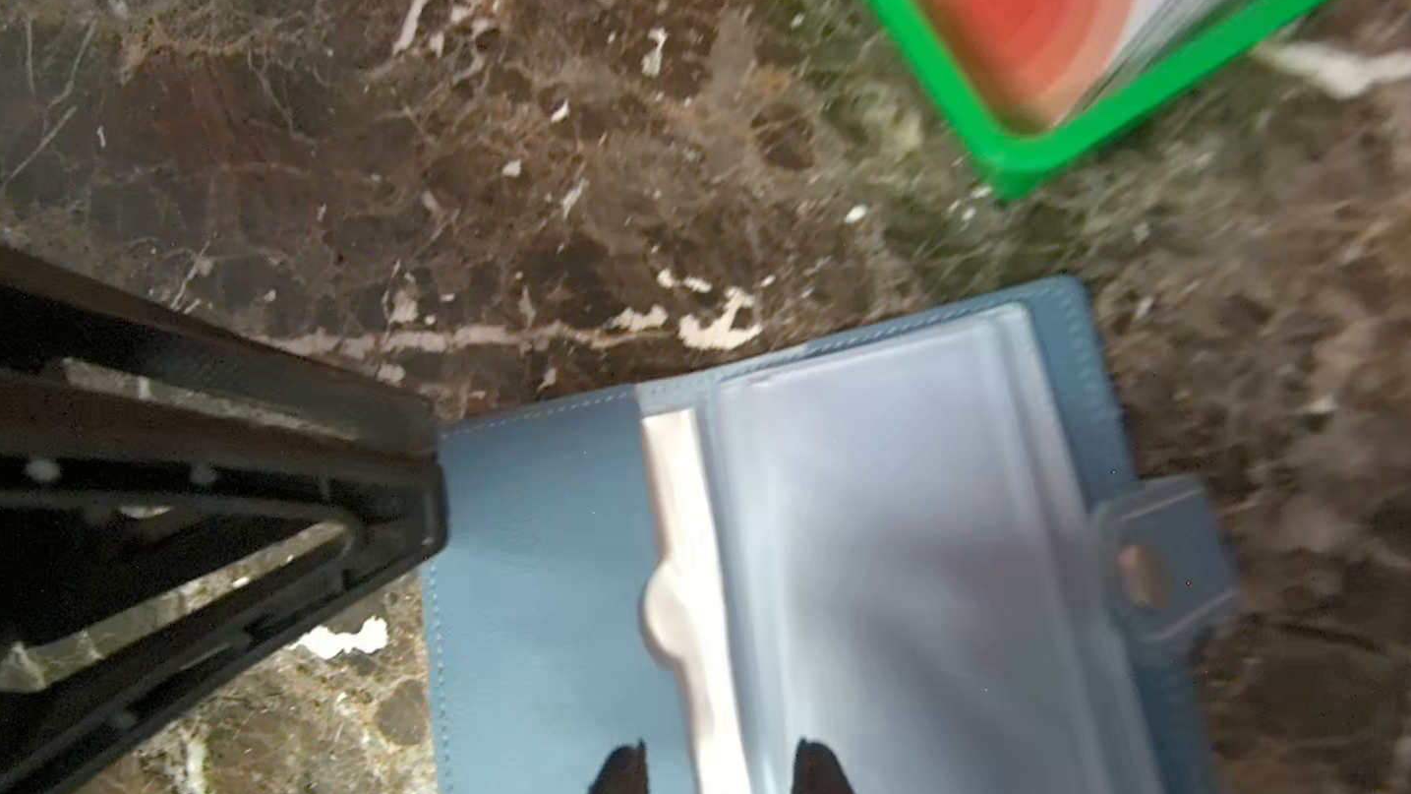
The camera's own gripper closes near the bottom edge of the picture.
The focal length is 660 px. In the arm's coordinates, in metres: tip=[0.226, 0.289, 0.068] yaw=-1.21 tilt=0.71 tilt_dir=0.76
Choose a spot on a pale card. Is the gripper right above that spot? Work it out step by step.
Pale card: pixel (918, 578)
Spot straight below the gripper: (794, 690)
Gap right in the image ≈ 0.027 m
Gap up in the image ≈ 0.023 m
Image right, in the arm's axes = (cos(yaw), sin(yaw)) = (cos(-1.21), sin(-1.21)) = (0.353, -0.936)
Image up, in the arm's axes = (-sin(yaw), cos(yaw)) = (0.936, 0.353)
Move = gap right × image right + gap up × image up = 0.027 × (0.353, -0.936) + 0.023 × (0.936, 0.353) = (0.031, -0.017) m
Goal = tip + move = (0.226, 0.289) + (0.031, -0.017) = (0.257, 0.272) m
Distance to move = √(0.031² + (-0.017)²) = 0.035 m
Lined up (within 0.02 m)? 0.035 ≥ 0.02, so no
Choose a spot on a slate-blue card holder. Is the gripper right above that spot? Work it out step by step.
Slate-blue card holder: pixel (851, 569)
Spot straight below the gripper: (794, 690)
Gap right in the image ≈ 0.013 m
Gap up in the image ≈ 0.025 m
Image right, in the arm's axes = (cos(yaw), sin(yaw)) = (cos(-1.21), sin(-1.21)) = (0.353, -0.936)
Image up, in the arm's axes = (-sin(yaw), cos(yaw)) = (0.936, 0.353)
Move = gap right × image right + gap up × image up = 0.013 × (0.353, -0.936) + 0.025 × (0.936, 0.353) = (0.028, -0.003) m
Goal = tip + move = (0.226, 0.289) + (0.028, -0.003) = (0.254, 0.286) m
Distance to move = √(0.028² + (-0.003)²) = 0.028 m
Lined up (within 0.02 m)? 0.028 ≥ 0.02, so no
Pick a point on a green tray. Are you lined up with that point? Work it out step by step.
Green tray: pixel (1082, 137)
Spot straight below the gripper: (794, 690)
Gap right in the image ≈ 0.057 m
Gap up in the image ≈ 0.093 m
Image right, in the arm's axes = (cos(yaw), sin(yaw)) = (cos(-1.21), sin(-1.21)) = (0.353, -0.936)
Image up, in the arm's axes = (-sin(yaw), cos(yaw)) = (0.936, 0.353)
Move = gap right × image right + gap up × image up = 0.057 × (0.353, -0.936) + 0.093 × (0.936, 0.353) = (0.107, -0.021) m
Goal = tip + move = (0.226, 0.289) + (0.107, -0.021) = (0.333, 0.268) m
Distance to move = √(0.107² + (-0.021)²) = 0.109 m
Lined up (within 0.02 m)? 0.109 ≥ 0.02, so no
